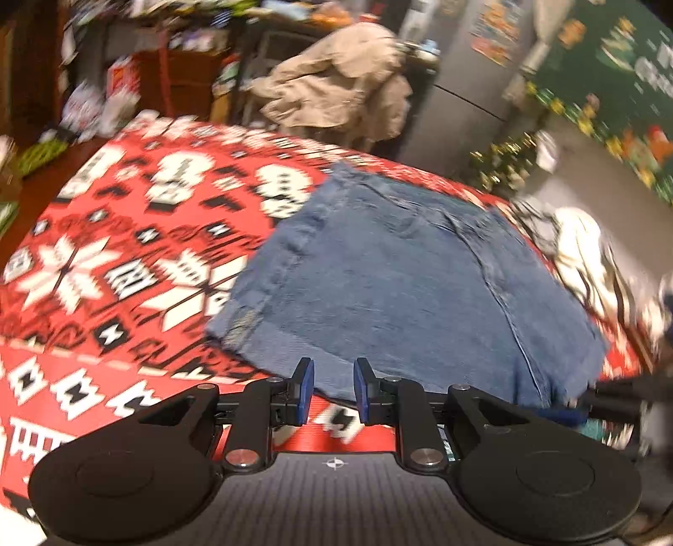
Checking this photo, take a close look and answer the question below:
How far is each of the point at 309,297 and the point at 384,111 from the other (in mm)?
1087

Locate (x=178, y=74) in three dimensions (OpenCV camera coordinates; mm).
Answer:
(-839, -1173, 1202)

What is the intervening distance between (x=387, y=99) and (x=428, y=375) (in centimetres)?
106.6

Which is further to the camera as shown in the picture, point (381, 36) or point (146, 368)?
point (381, 36)

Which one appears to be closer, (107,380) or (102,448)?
(102,448)

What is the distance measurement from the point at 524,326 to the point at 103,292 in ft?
1.326

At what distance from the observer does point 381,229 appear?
326mm

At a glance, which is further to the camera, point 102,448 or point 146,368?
point 146,368

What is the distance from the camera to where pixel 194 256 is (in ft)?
0.796

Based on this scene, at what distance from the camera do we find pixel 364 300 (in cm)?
25.9

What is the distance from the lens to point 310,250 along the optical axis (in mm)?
270

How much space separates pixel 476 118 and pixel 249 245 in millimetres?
1697

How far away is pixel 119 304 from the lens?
18.7 centimetres

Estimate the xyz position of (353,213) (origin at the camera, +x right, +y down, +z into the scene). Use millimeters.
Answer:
(18, -84, 323)

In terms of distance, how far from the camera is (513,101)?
1178 mm

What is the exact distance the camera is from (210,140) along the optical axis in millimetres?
394

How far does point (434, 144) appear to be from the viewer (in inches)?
60.84

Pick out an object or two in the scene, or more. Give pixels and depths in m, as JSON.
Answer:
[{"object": "grey cabinet", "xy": [471, 84], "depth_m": 1.255}, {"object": "blue denim garment", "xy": [391, 277], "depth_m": 0.286}, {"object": "beige jacket", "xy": [337, 84], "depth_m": 0.900}]
